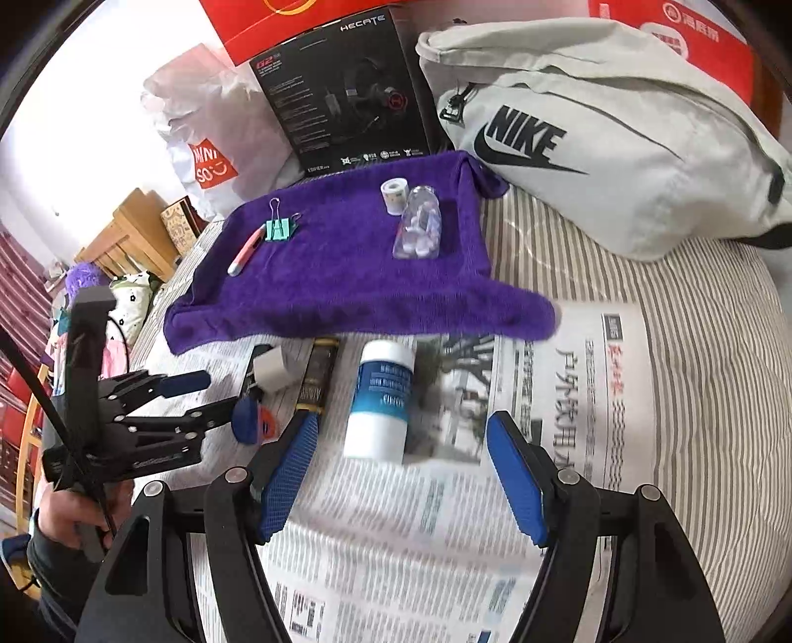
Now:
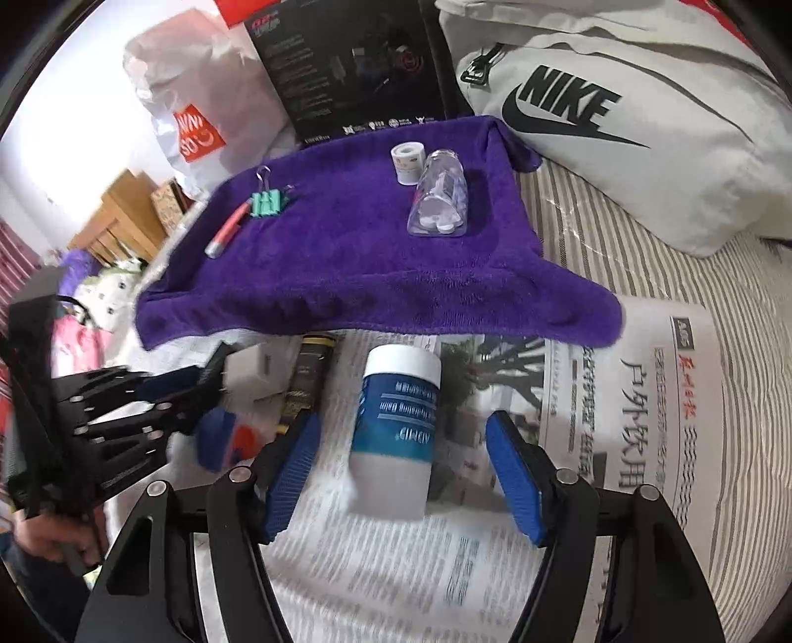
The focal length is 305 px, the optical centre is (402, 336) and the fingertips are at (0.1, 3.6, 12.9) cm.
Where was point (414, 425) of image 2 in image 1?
[393, 394]
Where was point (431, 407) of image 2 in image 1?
[406, 383]
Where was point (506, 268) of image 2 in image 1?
[460, 285]
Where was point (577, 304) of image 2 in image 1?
[517, 310]
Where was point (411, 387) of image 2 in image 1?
[392, 368]
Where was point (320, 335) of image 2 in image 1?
[328, 337]
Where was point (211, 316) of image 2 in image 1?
[237, 325]
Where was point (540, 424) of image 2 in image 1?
[489, 398]
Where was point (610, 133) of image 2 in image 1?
[558, 164]
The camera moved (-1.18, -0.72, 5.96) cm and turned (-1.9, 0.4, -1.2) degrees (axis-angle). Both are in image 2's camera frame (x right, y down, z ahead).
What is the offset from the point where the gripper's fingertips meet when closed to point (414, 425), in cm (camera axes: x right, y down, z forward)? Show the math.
In image 1: (393, 394)
Lens distortion: small
Without the rotation = (393, 394) rotated by (1.9, -0.4, 1.2) degrees = (390, 383)
Disparity in y = 383 - 425 = -42 px
Pixels from centre = 383 - 336 = 47 px
Depth = (focal length * move down - pixels from centre * move ahead) / disparity = (305 * (-0.72) - 47 * 5.96) / (-42) = (-219.6 - 280.12) / (-42) = -499.72 / (-42) = 11.9 cm
Right of the camera = (x - centre x) * depth / focal length = (414 - 402) * 11.9 / 305 = 0.5 cm
Down from the camera = (y - centre y) * depth / focal length = (425 - 336) * 11.9 / 305 = 3.5 cm
Offset = (right, down, depth) - fingertips = (0.5, 3.5, 11.9) - (0.1, 3.6, 12.9) = (0.4, -0.1, -1.0) cm
Between the fingers? yes
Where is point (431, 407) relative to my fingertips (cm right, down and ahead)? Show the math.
In image 1: (406, 383)
Lens distortion: small
Without the rotation = (406, 383) rotated by (1.9, -0.4, 1.2) degrees = (403, 373)
Disparity in y = 373 - 407 = -34 px
Pixels from centre = 373 - 336 = 37 px
Depth = (focal length * move down - pixels from centre * move ahead) / disparity = (305 * (-0.72) - 37 * 5.96) / (-34) = (-219.6 - 220.52) / (-34) = -440.12 / (-34) = 12.9 cm
Right of the camera = (x - centre x) * depth / focal length = (431 - 402) * 12.9 / 305 = 1.2 cm
Down from the camera = (y - centre y) * depth / focal length = (407 - 336) * 12.9 / 305 = 3.0 cm
Offset = (right, down, depth) - fingertips = (1.2, 3.0, 12.9) - (0.1, 3.6, 12.9) = (1.1, -0.6, 0.0) cm
Between the fingers? yes
